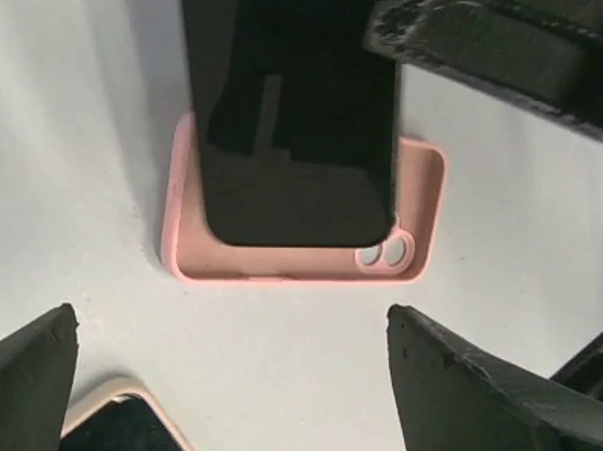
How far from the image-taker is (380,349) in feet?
1.113

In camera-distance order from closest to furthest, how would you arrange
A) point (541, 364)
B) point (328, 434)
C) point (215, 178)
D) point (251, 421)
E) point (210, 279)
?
point (215, 178)
point (210, 279)
point (251, 421)
point (328, 434)
point (541, 364)

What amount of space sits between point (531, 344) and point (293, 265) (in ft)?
0.711

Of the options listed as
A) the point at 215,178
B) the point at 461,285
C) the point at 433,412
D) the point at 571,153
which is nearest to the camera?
the point at 433,412

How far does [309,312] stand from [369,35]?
0.508ft

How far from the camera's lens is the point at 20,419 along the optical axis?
10.3 cm

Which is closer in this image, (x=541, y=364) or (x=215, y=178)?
(x=215, y=178)

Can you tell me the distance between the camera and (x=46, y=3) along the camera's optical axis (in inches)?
8.23

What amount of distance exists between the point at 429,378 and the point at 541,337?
0.338 m

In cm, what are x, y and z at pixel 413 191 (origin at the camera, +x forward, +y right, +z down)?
(32.4, 5.8, -1.7)

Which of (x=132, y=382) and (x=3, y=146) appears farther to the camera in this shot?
(x=132, y=382)

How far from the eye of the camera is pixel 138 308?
252 millimetres

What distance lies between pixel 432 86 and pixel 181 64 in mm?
140

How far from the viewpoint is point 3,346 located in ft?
0.364

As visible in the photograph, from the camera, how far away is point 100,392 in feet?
0.796

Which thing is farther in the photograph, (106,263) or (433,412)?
(106,263)

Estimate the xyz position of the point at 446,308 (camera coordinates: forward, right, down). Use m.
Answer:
(0.363, 0.085, 0.049)

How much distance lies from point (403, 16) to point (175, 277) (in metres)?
0.141

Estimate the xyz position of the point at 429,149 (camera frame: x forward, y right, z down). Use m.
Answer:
(0.316, 0.065, -0.039)

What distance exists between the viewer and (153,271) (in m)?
0.253

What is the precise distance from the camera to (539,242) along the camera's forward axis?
15.73 inches

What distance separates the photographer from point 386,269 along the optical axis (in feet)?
1.063

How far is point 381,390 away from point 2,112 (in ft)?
0.817
